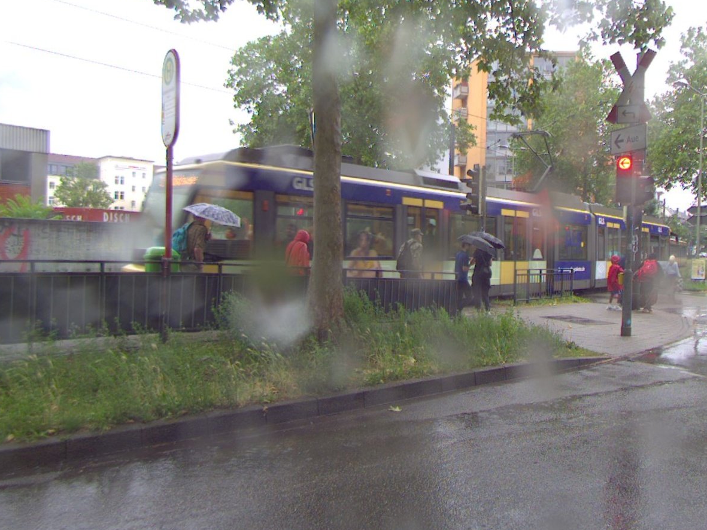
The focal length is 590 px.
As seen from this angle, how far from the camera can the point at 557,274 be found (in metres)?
18.2

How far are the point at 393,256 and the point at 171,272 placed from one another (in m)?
4.60

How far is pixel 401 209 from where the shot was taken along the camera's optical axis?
1393 centimetres

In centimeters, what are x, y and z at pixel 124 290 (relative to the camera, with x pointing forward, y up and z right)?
(728, -28, -271)

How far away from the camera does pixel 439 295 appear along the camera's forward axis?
35.8 ft

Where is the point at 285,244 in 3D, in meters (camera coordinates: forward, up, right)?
(10.40, 0.34, -1.17)

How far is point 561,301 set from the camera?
1613cm

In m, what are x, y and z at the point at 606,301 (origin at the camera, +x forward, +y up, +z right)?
(15.26, -0.93, 6.76)

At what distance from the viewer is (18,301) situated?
661cm

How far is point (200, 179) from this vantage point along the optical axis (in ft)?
34.7

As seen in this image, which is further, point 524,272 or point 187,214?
point 524,272

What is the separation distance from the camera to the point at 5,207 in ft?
56.0

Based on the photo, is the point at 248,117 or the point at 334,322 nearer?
the point at 334,322

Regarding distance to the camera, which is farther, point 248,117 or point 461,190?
point 248,117

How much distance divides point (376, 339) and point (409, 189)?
24.9 ft

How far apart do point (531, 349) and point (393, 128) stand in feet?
64.3

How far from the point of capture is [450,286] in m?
11.1

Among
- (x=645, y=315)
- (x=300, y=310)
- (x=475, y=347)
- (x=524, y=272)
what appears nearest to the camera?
(x=300, y=310)

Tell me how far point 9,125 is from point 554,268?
18814mm

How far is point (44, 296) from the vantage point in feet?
22.2

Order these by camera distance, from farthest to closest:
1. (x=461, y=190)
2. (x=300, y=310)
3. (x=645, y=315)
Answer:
(x=461, y=190) → (x=645, y=315) → (x=300, y=310)

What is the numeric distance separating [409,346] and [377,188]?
6.75 meters

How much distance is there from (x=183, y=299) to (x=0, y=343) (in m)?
1.97
